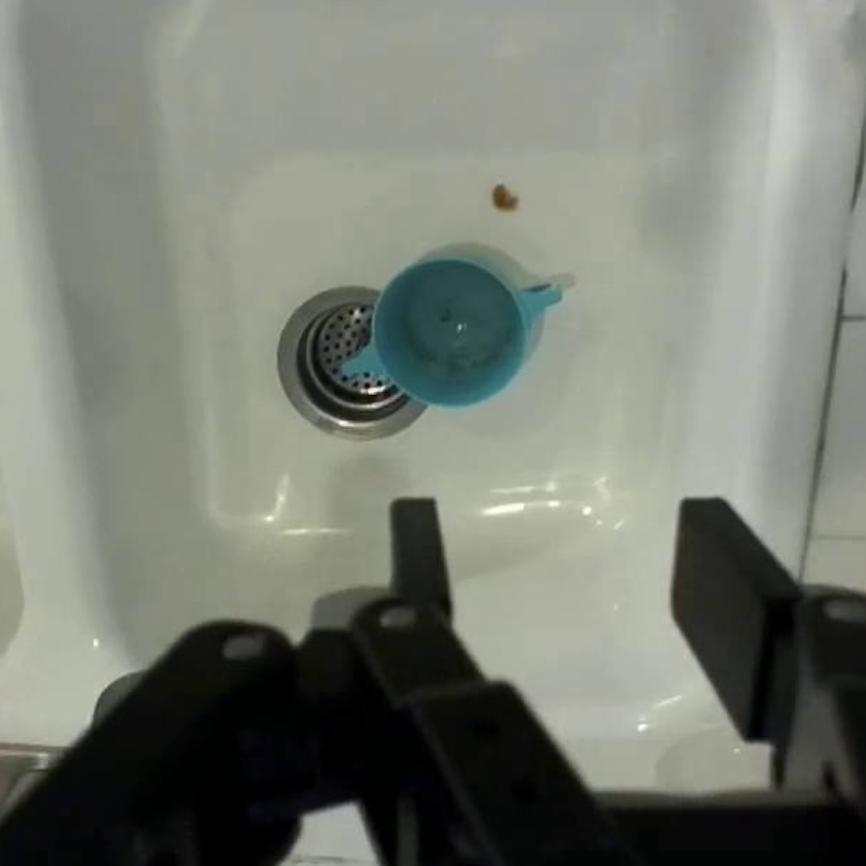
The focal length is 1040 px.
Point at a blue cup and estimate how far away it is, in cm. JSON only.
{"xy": [453, 331], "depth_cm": 67.3}
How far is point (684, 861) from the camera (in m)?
0.09
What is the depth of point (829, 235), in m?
0.45
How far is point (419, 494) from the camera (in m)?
0.75
